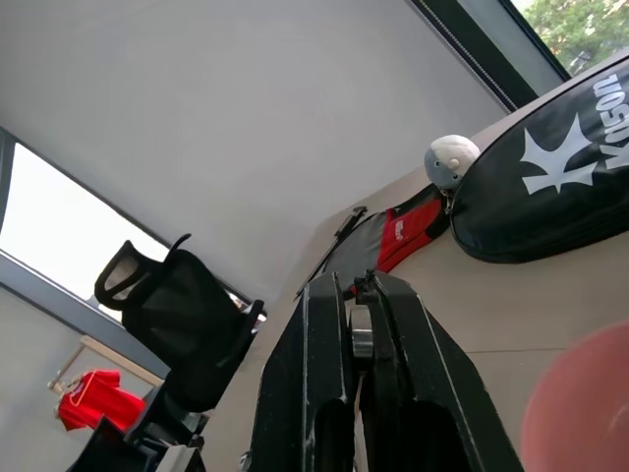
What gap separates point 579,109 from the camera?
379 millimetres

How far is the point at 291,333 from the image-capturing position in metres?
0.073

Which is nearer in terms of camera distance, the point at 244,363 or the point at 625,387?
the point at 625,387

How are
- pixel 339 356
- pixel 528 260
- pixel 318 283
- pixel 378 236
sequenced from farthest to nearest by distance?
pixel 378 236 → pixel 528 260 → pixel 318 283 → pixel 339 356

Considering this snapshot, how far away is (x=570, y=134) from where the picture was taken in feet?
1.204

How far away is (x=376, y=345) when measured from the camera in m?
0.069

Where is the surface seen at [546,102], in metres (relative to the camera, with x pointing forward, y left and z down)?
(0.435, -0.270, -0.151)

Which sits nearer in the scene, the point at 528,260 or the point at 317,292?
the point at 317,292

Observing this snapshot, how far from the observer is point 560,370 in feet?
0.733

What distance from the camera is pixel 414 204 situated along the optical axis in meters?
0.565

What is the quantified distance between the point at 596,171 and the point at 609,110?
3.06 inches

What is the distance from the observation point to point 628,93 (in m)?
0.341

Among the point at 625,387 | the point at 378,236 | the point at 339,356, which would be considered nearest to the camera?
the point at 339,356

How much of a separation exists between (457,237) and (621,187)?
16.7 centimetres

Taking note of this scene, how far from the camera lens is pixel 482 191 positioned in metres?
0.429

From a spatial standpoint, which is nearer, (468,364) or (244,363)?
(468,364)

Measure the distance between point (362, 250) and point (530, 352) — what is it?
1.125 ft

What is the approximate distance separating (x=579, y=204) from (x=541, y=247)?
45 millimetres

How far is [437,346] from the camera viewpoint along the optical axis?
67mm

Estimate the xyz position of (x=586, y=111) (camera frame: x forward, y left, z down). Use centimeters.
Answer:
(37.0, -26.7, -12.0)

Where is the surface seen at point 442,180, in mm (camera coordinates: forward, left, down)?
(501, -173, -72)

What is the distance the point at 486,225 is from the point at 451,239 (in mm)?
90

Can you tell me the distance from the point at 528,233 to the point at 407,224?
0.206 m
